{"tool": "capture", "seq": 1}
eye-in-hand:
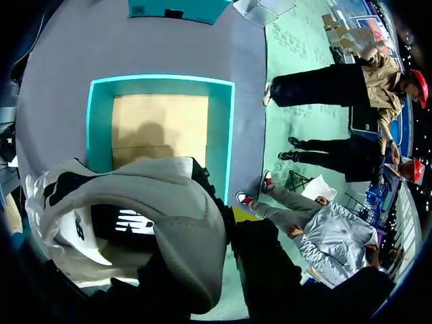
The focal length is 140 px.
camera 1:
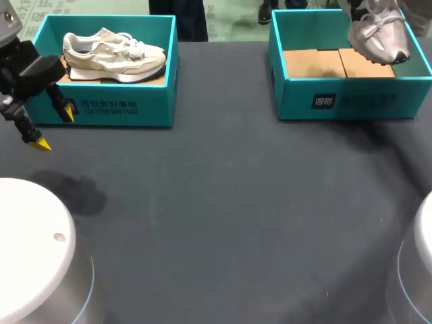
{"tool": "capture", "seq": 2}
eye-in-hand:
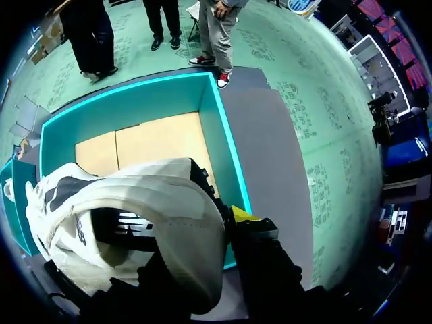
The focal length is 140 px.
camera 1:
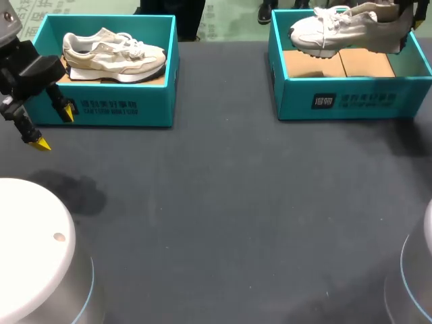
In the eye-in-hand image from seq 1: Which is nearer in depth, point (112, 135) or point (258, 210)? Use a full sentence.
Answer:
Between point (112, 135) and point (258, 210), the one closer to the camera is point (112, 135).
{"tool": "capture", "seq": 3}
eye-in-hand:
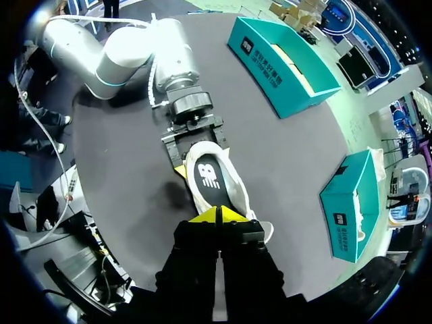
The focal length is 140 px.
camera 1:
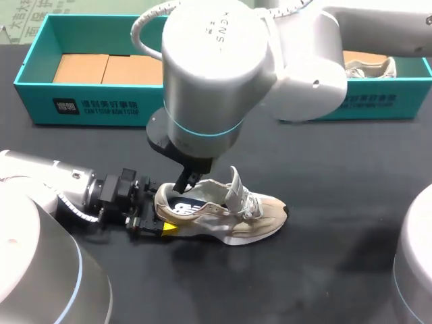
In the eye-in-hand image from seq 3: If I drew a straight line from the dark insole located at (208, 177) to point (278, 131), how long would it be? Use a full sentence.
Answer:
The vector from the dark insole located at (208, 177) to point (278, 131) has a length of 0.26 meters.
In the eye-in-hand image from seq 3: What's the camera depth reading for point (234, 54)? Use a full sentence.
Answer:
The z-distance from the camera to point (234, 54) is 0.44 meters.
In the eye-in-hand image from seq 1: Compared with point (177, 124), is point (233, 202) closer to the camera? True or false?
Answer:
false
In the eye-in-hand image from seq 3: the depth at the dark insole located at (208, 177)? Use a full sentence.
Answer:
In camera coordinates, the dark insole located at (208, 177) has a depth of 0.29 meters.
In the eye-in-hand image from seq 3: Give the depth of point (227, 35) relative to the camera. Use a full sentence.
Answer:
Looking through the camera, point (227, 35) is about 0.47 meters away.
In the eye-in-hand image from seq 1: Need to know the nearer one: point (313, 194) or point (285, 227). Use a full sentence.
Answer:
Comparing point (313, 194) and point (285, 227), the smaller distance from the camera belongs to point (285, 227).
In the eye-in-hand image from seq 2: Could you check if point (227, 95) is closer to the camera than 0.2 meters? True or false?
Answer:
false
